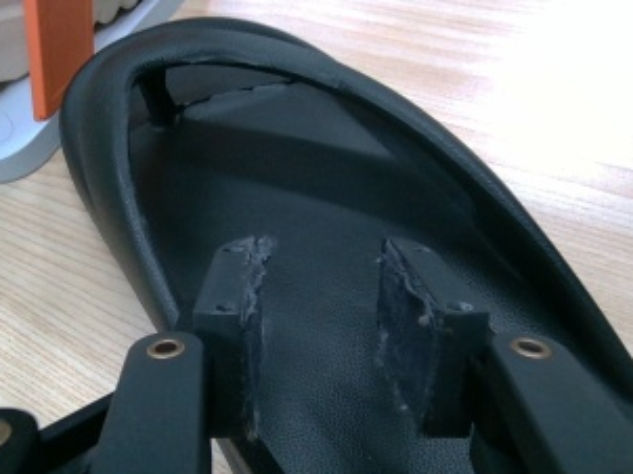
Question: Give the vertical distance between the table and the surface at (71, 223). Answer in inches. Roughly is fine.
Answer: 0 in.

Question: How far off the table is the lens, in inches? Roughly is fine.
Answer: 5 in.

